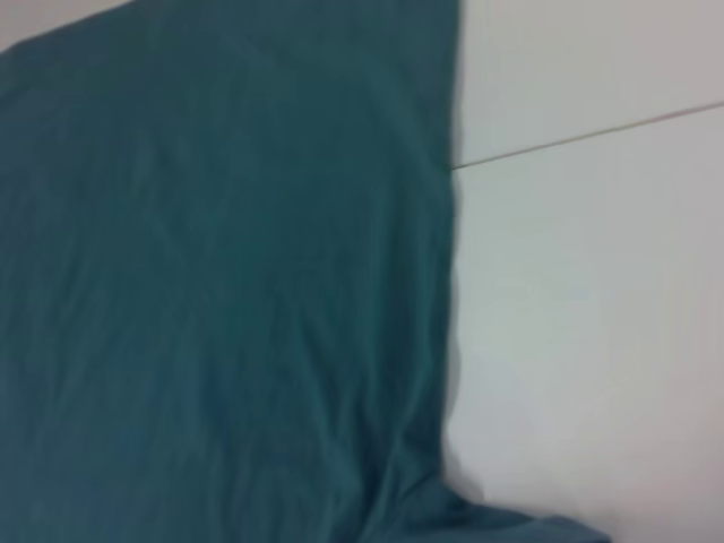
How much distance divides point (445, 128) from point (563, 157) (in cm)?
7.3

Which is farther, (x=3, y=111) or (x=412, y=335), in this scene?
(x=3, y=111)

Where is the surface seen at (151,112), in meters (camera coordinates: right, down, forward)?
(-0.164, -0.122, 0.519)

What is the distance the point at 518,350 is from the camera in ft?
1.00

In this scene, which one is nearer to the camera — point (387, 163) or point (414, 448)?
point (414, 448)

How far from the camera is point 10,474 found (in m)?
0.39

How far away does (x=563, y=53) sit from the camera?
379 mm

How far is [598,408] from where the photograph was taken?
27.7 cm

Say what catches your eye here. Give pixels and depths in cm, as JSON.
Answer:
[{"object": "table", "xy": [588, 318], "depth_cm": 29.8}]

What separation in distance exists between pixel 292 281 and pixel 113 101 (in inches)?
10.78

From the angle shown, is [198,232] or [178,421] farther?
[198,232]

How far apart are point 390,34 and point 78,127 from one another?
0.881 ft

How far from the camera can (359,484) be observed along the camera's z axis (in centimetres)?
29.8

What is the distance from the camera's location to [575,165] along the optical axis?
34.0 centimetres

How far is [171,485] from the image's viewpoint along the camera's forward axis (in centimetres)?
34.2

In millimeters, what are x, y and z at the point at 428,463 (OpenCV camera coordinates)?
(25, 81, 293)

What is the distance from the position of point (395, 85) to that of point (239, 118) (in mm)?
117

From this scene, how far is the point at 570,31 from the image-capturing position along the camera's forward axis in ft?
1.26
